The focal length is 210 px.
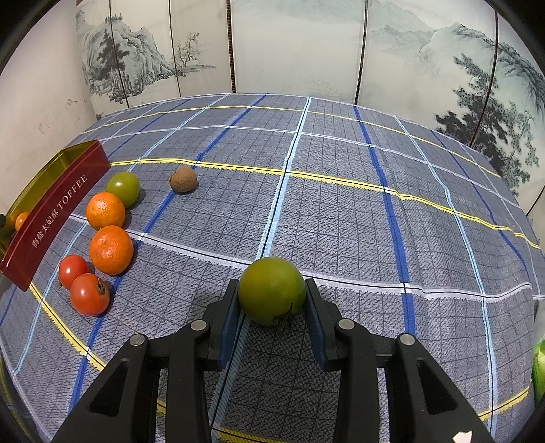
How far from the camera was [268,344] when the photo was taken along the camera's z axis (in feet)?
0.351

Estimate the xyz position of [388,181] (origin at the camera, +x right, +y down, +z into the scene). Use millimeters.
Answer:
(131, -55, 203)

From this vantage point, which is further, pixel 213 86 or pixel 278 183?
pixel 213 86

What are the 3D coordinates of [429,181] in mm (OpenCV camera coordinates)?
(207, -65, 210)

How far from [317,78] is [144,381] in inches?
34.40

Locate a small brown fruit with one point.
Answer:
[183,180]

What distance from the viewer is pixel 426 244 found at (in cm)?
14.6

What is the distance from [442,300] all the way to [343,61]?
797 millimetres

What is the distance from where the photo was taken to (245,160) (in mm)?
225

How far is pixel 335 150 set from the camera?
242 millimetres

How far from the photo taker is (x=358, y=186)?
7.68 inches

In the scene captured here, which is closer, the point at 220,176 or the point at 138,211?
the point at 138,211

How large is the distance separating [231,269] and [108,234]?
0.098m

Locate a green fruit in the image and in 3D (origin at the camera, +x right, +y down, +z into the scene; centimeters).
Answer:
[123,188], at (-13.9, -4.0, 16.0)

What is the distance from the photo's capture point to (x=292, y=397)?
0.086 meters

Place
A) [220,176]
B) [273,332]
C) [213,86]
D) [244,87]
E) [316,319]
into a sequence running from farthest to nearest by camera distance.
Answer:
[213,86]
[244,87]
[220,176]
[273,332]
[316,319]

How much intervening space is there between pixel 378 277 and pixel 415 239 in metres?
0.059

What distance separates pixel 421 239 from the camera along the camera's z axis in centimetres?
15.1

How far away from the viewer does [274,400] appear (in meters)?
0.086
